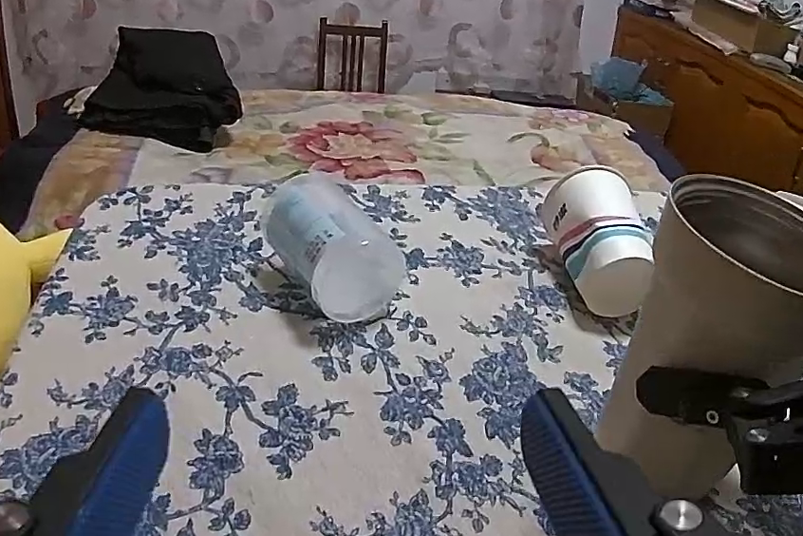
To place the frosted translucent plastic cup at the tall grey stainless-steel tumbler, the robot would have to move it horizontally to the right in the image.
toward the tall grey stainless-steel tumbler, the camera-relative depth direction for the frosted translucent plastic cup: closer
